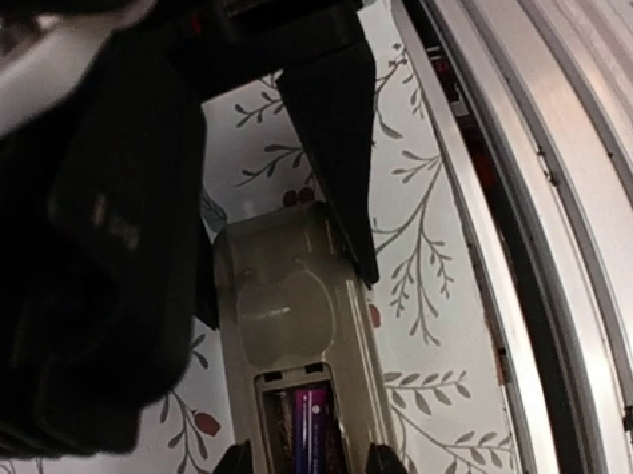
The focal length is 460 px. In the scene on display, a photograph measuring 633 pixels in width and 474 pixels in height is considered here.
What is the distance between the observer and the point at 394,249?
15.9cm

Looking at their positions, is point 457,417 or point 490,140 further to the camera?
point 490,140

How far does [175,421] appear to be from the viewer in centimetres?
15.3

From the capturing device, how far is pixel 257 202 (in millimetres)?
178

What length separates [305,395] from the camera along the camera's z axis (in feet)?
0.416

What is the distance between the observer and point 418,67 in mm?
188

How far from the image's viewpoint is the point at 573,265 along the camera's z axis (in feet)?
0.468

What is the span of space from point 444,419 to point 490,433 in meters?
0.016

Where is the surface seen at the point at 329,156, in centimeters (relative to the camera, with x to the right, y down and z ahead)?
(0.3, -1.9, 10.8)

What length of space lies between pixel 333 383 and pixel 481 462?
0.057 metres

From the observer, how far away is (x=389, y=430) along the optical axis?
0.416 feet

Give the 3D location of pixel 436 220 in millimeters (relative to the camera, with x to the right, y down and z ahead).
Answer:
(43, -6, 160)

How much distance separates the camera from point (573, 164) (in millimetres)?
155

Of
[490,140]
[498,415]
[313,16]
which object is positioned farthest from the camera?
[490,140]

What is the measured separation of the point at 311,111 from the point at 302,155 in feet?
0.269

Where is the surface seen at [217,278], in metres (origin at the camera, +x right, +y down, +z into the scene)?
(-0.033, 0.014, 0.147)

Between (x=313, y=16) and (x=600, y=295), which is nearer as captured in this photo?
(x=313, y=16)

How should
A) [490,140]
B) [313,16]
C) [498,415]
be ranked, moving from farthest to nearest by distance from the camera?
[490,140]
[498,415]
[313,16]

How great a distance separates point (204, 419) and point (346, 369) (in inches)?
2.38

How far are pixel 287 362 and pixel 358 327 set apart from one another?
0.076ft

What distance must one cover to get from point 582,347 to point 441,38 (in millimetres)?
147

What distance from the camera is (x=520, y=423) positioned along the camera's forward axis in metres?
0.134

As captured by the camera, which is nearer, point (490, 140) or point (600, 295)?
point (600, 295)
